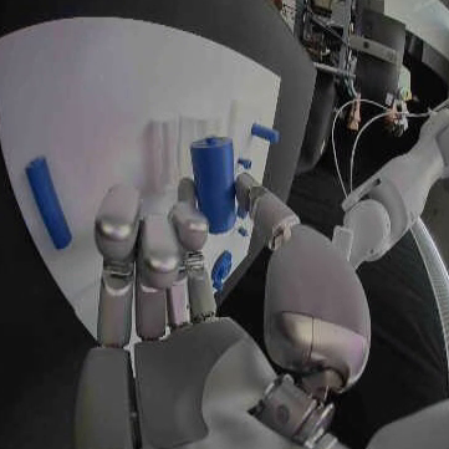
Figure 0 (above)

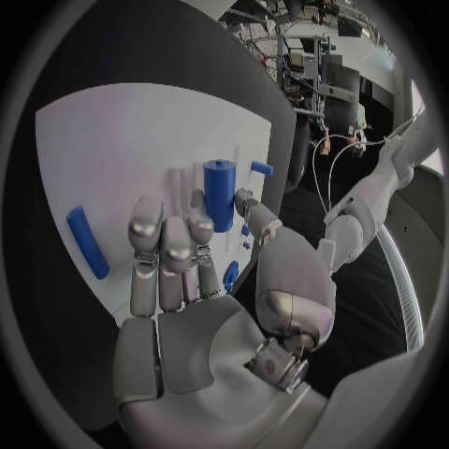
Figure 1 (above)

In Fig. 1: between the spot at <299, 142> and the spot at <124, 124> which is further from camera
The spot at <299, 142>.
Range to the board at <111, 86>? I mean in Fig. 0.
It's roughly 8.6 cm from the lens.
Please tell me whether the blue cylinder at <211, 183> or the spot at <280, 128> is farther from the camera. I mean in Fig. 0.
Farther: the spot at <280, 128>
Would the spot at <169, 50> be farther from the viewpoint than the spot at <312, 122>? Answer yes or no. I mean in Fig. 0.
No
